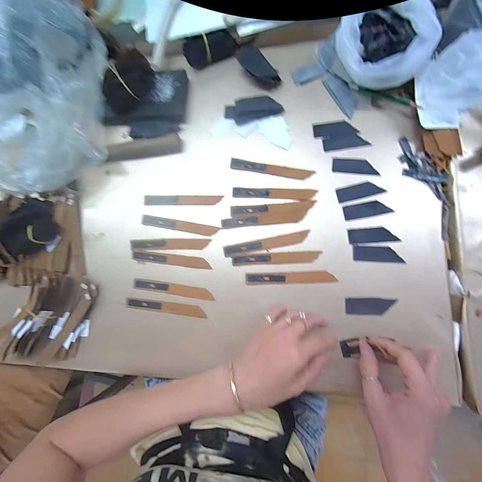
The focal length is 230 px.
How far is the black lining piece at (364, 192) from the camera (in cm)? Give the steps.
Edge pixels: (337, 200), (383, 189)
Actual size ≈ 6.8 cm
Size in the image = √((383 - 337)² + (200 - 189)²) = 47 px
Distance = focal length × actual size / size in the image = 230 × 6.8 / 47 = 33.3 cm
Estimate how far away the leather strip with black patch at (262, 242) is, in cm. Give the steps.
Edge pixels: (224, 252), (307, 236)
Actual size ≈ 12.5 cm
Size in the image = √((307 - 224)² + (252 - 236)²) = 85 px
Distance = focal length × actual size / size in the image = 230 × 12.5 / 85 = 33.8 cm
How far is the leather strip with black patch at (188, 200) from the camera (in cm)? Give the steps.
Edge pixels: (143, 200), (220, 200)
Actual size ≈ 12.1 cm
Size in the image = 220 - 143 = 77 px
Distance = focal length × actual size / size in the image = 230 × 12.1 / 77 = 36.1 cm
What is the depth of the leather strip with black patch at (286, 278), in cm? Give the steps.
Edge pixels: (245, 278), (334, 277)
Actual size ≈ 12.7 cm
Size in the image = √((334 - 245)² + (278 - 277)²) = 89 px
Distance = focal length × actual size / size in the image = 230 × 12.7 / 89 = 32.8 cm
